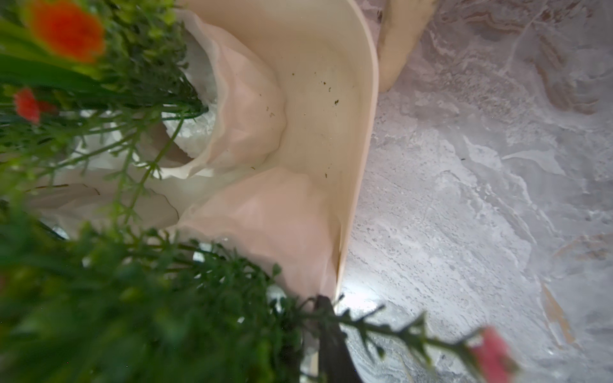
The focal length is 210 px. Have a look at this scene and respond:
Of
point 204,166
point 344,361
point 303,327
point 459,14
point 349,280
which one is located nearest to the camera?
point 344,361

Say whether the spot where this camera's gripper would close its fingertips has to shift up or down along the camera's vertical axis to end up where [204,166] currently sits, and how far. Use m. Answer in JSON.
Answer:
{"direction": "up", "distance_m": 0.062}

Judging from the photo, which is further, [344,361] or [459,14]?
[459,14]

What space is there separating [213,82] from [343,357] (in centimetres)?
13.2

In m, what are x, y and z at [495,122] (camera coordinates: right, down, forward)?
(0.132, -0.043, 0.151)

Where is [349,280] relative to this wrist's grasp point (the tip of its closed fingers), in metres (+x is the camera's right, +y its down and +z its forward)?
(0.038, 0.027, 0.100)

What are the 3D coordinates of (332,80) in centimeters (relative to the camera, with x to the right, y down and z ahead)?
(2.0, -7.8, 16.8)

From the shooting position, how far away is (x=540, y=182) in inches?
5.91

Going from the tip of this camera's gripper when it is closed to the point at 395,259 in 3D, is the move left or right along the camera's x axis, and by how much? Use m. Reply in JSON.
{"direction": "right", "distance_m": 0.075}

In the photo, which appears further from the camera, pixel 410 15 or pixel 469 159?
pixel 469 159

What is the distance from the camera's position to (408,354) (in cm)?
19.5

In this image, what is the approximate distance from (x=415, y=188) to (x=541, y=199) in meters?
0.08

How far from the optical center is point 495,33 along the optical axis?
14.2cm

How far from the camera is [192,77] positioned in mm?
119

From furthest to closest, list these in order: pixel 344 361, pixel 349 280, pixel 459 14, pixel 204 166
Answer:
pixel 349 280 > pixel 459 14 > pixel 204 166 > pixel 344 361

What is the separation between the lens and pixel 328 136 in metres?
0.18

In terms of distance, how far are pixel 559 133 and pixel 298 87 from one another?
0.600 ft

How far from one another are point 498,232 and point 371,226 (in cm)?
9.2

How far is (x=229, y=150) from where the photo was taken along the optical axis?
0.13m

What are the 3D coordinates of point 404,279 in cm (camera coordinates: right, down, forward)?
(8.3, 7.3, 18.4)

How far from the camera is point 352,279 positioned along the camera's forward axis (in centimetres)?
19.5

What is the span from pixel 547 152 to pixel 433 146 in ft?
0.23

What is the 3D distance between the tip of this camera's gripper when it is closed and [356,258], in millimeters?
105

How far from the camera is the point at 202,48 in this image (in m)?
0.11

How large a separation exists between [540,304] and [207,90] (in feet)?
0.90

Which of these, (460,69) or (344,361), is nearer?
(344,361)

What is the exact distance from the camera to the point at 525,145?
0.488ft
